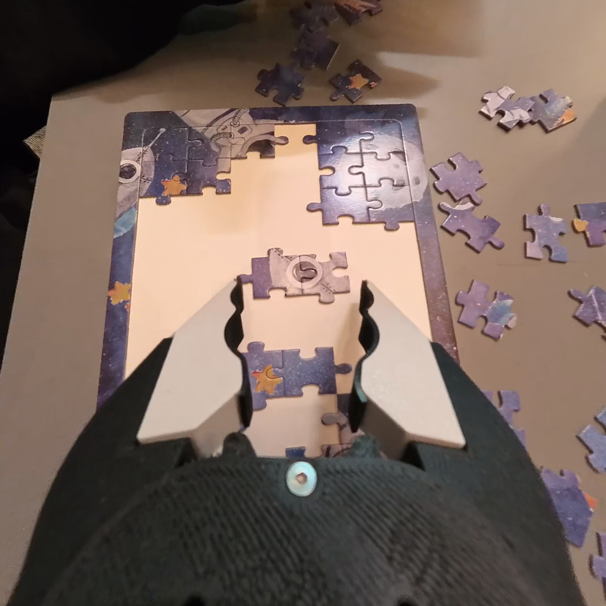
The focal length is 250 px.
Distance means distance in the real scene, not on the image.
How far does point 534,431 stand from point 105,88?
375 millimetres

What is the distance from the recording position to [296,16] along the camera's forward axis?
8.25 inches

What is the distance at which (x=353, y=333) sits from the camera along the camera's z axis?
6.28 inches

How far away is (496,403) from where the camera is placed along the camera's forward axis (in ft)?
0.501

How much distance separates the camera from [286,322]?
0.160 m

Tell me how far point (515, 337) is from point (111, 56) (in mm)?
343

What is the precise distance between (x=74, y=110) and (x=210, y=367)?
0.796 ft

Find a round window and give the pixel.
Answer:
[301, 275]

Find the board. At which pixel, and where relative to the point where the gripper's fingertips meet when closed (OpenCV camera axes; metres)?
(278, 218), offset (-0.017, -0.044, 0.022)

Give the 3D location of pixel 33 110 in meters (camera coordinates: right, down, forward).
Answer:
(-0.215, -0.154, 0.203)

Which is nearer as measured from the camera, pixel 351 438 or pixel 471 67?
pixel 351 438

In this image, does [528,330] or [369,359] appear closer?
[369,359]

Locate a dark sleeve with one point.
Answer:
[98,39]

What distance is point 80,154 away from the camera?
182 mm

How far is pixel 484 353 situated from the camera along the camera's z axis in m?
0.158

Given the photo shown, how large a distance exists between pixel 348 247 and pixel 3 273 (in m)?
0.242

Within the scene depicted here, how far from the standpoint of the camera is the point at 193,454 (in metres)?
0.062

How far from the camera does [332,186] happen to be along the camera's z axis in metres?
0.179

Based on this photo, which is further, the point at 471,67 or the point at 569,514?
the point at 471,67

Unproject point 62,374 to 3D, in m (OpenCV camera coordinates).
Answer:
(-0.144, 0.043, 0.152)
